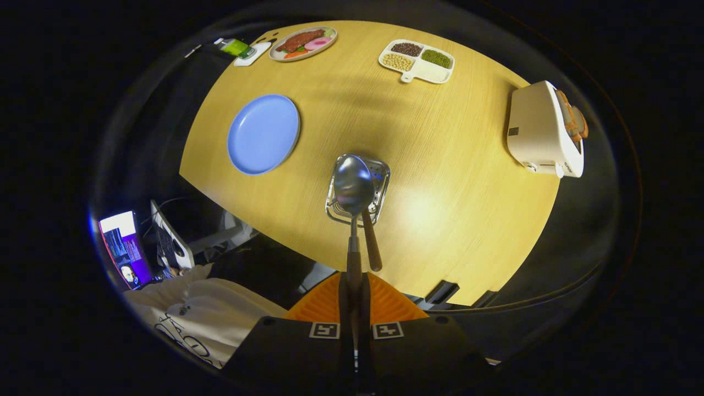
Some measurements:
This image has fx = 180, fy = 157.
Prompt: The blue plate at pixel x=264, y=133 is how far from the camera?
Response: about 0.338 m

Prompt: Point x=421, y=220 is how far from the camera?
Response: about 0.326 m

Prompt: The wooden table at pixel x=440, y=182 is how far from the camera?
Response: about 0.308 m

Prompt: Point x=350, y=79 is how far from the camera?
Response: about 0.293 m

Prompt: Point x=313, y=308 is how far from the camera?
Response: about 0.084 m

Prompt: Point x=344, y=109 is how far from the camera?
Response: about 0.309 m

